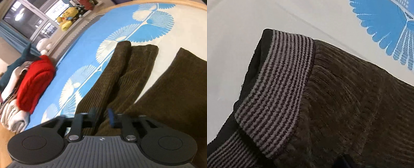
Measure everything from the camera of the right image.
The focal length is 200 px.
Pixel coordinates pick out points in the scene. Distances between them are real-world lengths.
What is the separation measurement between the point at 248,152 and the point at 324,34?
0.640 ft

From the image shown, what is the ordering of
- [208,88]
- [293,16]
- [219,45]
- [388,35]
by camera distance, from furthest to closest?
[388,35]
[293,16]
[219,45]
[208,88]

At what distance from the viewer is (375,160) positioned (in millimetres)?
147

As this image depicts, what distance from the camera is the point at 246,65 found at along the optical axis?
0.694 ft

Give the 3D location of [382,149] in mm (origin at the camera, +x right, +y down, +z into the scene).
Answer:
(60, 53, 150)

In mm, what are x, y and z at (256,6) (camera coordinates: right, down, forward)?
(-74, -109, 252)

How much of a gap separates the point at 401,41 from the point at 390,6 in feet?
0.293

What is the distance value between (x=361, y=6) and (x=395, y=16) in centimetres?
7.6

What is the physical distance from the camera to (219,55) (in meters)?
0.208

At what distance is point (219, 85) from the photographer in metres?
0.193

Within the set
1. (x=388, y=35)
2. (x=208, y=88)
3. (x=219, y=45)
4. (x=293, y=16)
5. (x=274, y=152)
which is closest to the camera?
(x=274, y=152)

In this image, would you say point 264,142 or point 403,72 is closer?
point 264,142

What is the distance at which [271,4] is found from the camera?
26.1 centimetres

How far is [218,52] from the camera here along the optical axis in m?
0.208

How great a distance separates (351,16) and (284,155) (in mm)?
254

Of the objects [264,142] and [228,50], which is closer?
[264,142]

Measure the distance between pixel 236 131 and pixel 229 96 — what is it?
3.36 inches

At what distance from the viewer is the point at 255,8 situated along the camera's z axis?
0.819ft

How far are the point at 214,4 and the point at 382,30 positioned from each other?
0.261 meters

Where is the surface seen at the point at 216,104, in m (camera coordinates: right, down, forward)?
(-0.095, 0.018, 0.185)

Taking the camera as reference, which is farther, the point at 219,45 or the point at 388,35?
the point at 388,35

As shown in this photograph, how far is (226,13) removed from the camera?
234mm

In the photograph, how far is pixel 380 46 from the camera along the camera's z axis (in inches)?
11.41
